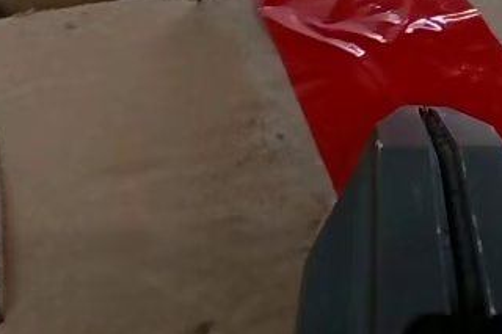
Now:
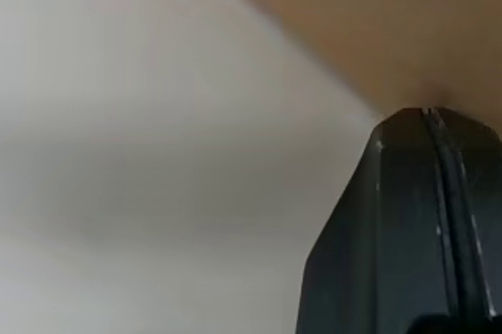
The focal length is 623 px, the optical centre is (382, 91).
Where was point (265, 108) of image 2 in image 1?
out of view
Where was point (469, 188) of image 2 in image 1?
on the gripper
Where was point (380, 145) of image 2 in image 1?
on the gripper
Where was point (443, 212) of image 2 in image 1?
on the gripper
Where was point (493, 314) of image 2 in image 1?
on the gripper
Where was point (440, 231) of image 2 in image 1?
on the gripper
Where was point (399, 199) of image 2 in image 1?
on the gripper
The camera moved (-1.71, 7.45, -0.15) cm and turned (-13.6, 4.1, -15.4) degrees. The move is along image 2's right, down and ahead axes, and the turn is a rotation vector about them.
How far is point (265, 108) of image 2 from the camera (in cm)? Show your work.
Same point in image 1: out of view, so can't triangulate
Depth by eye ~ 10.8 cm
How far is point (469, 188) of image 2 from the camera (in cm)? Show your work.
Same point in image 1: it moves with the camera, so can't triangulate
Depth by eye ~ 6.8 cm
